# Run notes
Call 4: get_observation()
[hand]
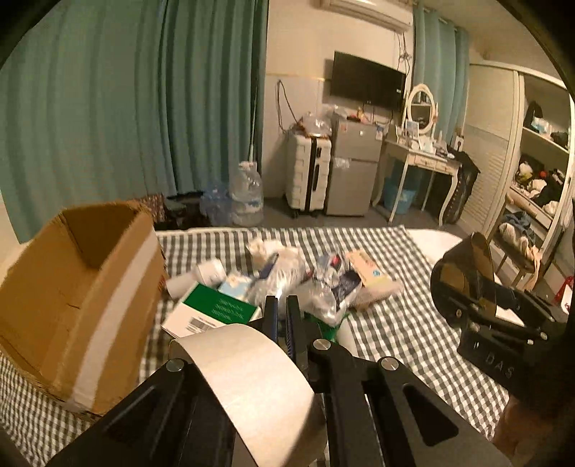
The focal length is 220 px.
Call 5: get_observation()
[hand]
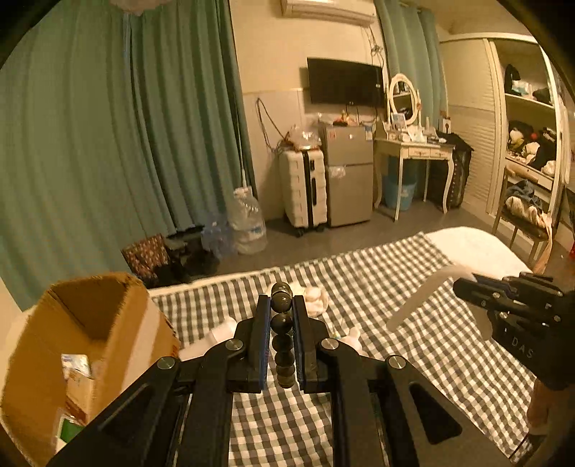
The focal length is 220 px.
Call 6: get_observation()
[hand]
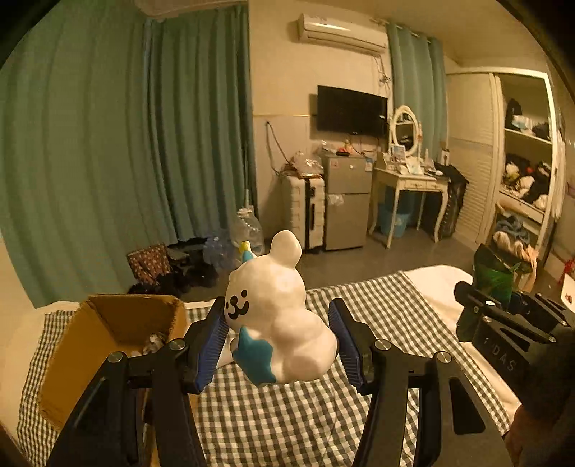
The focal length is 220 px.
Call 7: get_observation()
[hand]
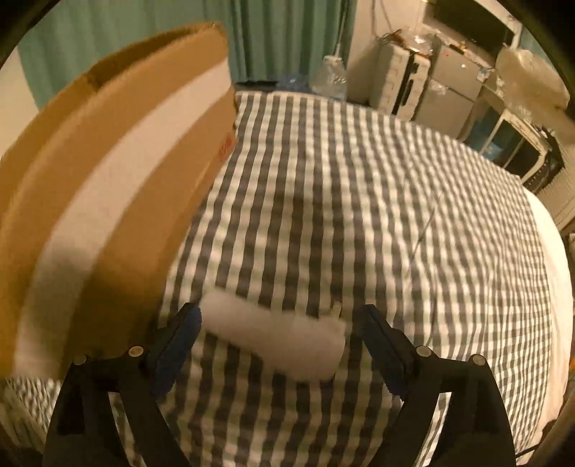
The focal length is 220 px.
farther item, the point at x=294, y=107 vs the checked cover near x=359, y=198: point at x=294, y=107
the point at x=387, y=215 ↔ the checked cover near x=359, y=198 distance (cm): 3
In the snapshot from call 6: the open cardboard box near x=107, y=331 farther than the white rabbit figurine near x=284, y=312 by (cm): 25
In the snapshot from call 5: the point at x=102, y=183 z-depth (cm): 102
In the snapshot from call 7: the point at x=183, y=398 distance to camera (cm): 11
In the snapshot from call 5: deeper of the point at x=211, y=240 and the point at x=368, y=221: point at x=368, y=221
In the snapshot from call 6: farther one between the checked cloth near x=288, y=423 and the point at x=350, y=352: checked cloth near x=288, y=423
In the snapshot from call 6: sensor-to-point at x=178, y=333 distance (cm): 27
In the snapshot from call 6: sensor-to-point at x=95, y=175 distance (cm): 89
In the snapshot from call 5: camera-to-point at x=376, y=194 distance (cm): 200
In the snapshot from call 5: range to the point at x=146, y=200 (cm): 162
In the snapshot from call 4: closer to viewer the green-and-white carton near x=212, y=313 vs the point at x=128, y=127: green-and-white carton near x=212, y=313
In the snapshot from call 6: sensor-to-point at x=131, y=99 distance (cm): 114
